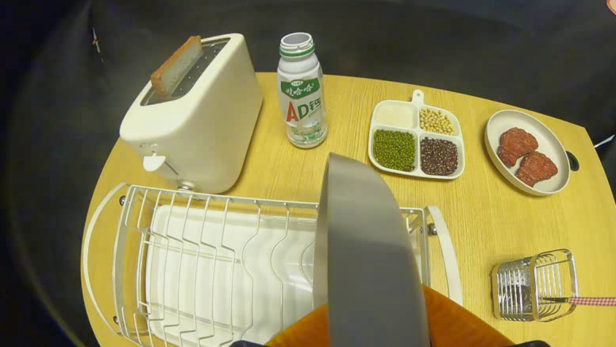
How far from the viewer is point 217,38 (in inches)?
13.70

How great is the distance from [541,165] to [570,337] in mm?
378

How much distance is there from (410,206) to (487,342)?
0.995ft

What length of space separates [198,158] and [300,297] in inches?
8.84

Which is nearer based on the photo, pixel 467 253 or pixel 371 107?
pixel 467 253

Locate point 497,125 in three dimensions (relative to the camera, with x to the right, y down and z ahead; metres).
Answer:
(0.354, -0.117, 0.397)

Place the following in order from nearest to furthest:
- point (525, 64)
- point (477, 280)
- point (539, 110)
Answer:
1. point (477, 280)
2. point (525, 64)
3. point (539, 110)

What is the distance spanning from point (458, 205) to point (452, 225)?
0.040 meters

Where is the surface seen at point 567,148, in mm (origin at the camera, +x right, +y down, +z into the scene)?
(575, -83, 369)

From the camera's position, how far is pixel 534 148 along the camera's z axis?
1.163 ft

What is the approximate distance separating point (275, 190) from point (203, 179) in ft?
0.350

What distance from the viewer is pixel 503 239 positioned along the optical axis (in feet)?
0.966

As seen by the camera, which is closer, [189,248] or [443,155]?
[189,248]

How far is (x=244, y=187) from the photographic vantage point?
386 mm

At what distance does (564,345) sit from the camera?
0.157 m

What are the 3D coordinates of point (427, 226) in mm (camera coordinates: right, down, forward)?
(123, 65, 246)

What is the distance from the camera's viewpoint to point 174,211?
1.179 ft

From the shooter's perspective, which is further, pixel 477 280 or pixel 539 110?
pixel 539 110

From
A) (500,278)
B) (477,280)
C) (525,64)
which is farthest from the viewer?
(525,64)

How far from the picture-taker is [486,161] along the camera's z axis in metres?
0.372

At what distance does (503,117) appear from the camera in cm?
39.8

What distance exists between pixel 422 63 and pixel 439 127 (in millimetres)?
211

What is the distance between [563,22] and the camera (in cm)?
25.3
